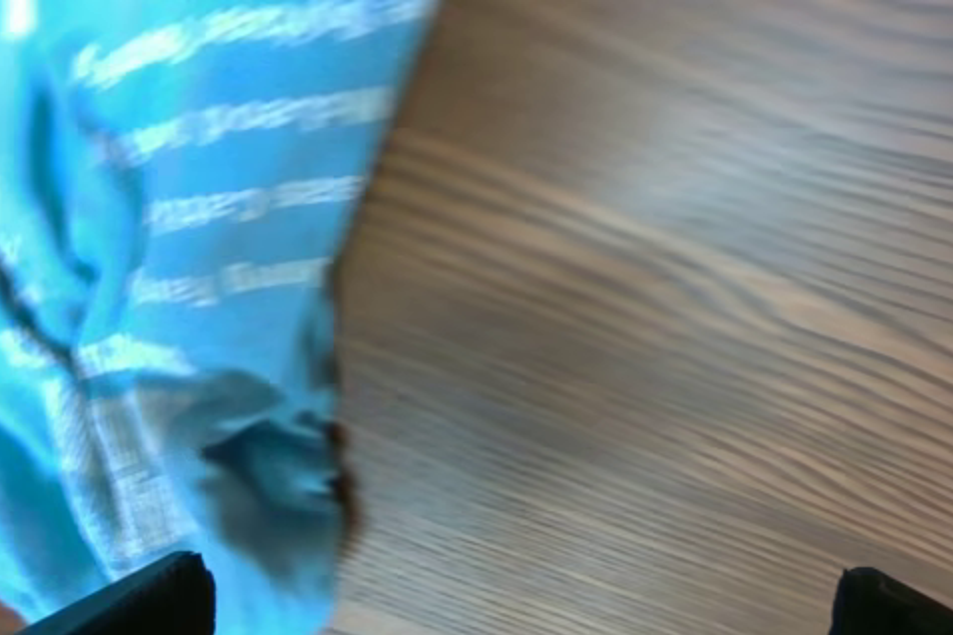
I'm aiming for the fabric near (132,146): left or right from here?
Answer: left
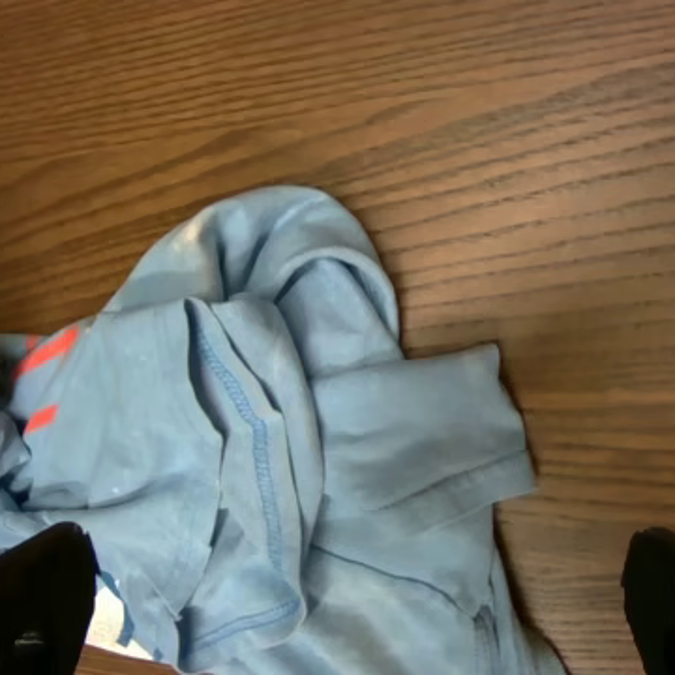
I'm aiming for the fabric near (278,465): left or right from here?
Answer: left
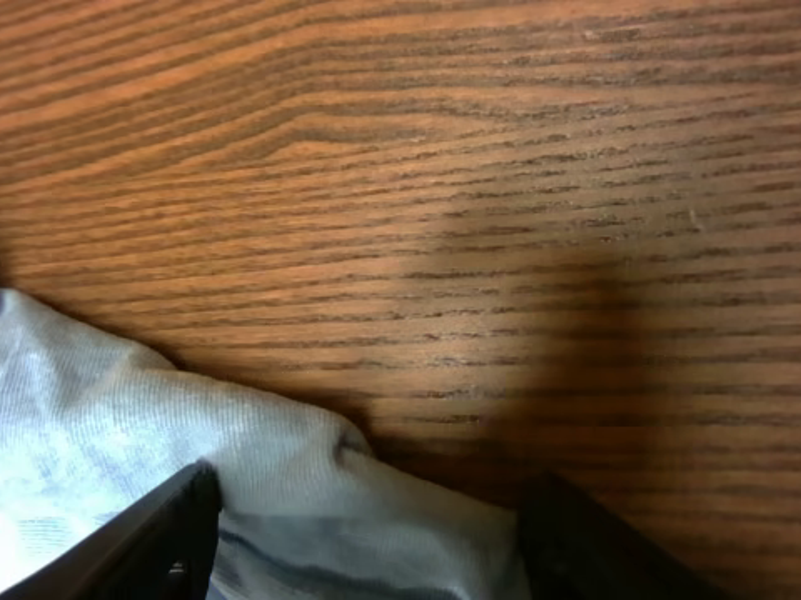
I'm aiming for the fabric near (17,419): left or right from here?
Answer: left
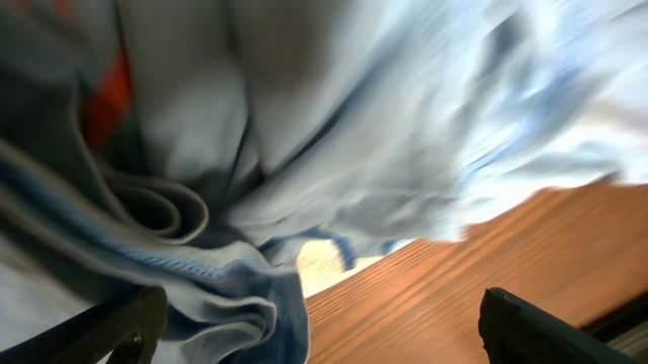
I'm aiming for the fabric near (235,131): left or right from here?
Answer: left
